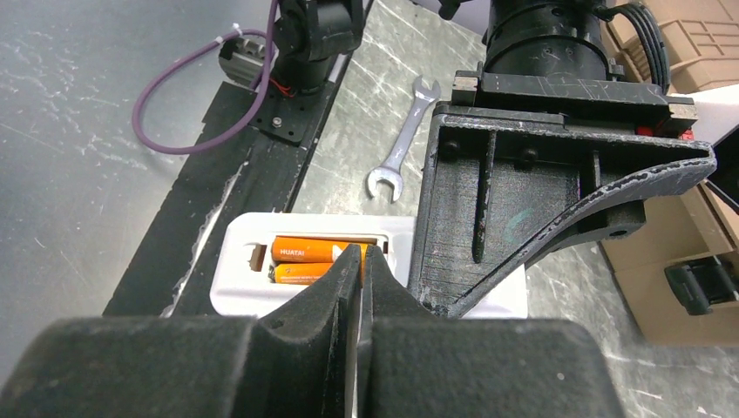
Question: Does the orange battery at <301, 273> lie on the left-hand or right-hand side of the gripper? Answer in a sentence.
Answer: Horizontally, the orange battery at <301, 273> is offset from the gripper to the left.

